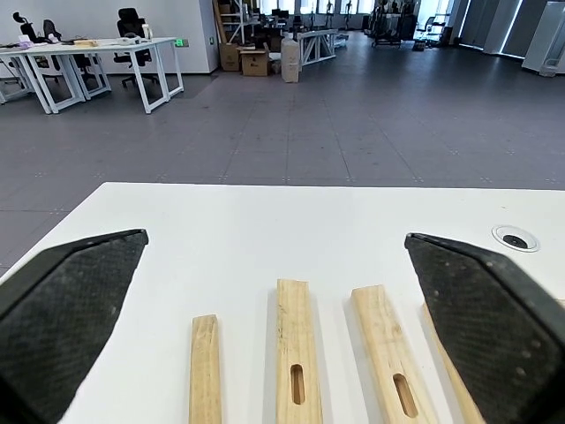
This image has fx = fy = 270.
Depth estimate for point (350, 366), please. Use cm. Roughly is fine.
23 cm.
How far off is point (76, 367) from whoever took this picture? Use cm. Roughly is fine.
6 cm.
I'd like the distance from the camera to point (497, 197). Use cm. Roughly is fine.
45 cm.
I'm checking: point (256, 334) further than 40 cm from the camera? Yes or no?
No.
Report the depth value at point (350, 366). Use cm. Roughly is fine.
23 cm.
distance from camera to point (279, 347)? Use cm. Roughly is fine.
23 cm.
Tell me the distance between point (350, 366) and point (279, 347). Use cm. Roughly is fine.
6 cm.
